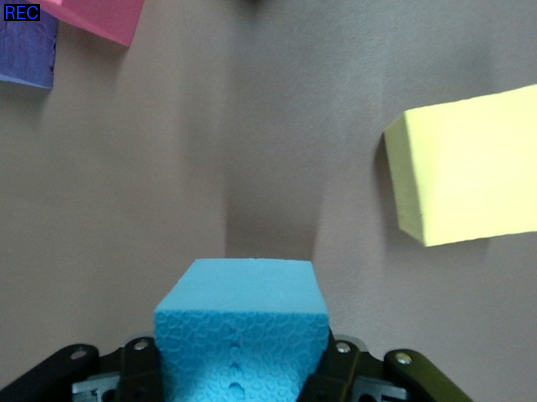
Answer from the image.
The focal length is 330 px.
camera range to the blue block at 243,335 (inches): 4
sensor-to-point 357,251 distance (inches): 9
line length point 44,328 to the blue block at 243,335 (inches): 10
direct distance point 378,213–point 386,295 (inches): 2
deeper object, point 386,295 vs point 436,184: point 386,295
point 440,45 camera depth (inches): 8
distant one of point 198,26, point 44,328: point 44,328
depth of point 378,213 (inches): 8
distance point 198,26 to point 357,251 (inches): 7
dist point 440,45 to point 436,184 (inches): 4
